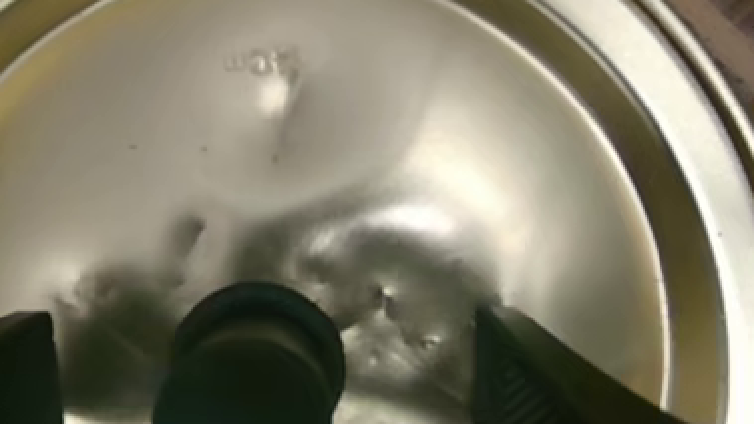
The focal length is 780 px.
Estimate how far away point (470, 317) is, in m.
0.137
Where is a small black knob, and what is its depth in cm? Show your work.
Position in the image: (249, 395)
Opposite edges: (167, 373), (331, 421)
Size in pixels = sqrt((331 - 167)^2 + (421 - 373)^2) = 171 px
Real size ≈ 2.4 cm
Distance from the camera = focal length * real size / size in pixels = 780 * 2.4 / 171 = 10.9 cm
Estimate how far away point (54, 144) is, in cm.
13.9
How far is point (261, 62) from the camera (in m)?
0.137
